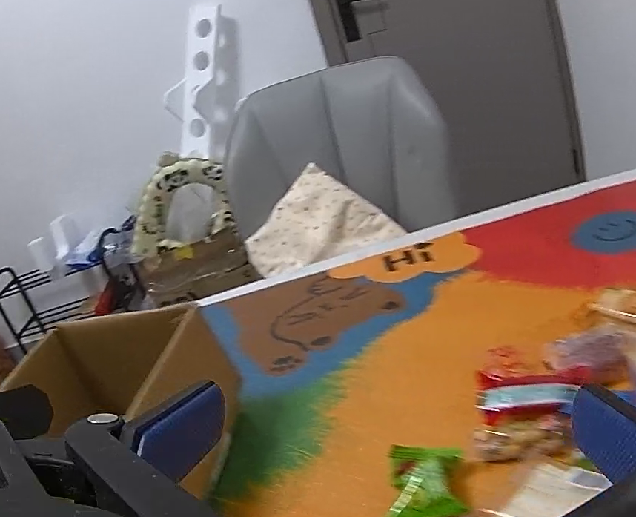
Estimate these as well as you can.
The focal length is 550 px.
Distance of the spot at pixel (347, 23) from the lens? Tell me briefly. That's 1.820 m.
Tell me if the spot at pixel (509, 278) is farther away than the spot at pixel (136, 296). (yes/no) No.
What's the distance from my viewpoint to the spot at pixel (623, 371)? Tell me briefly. Roughly 0.313 m from the viewpoint.
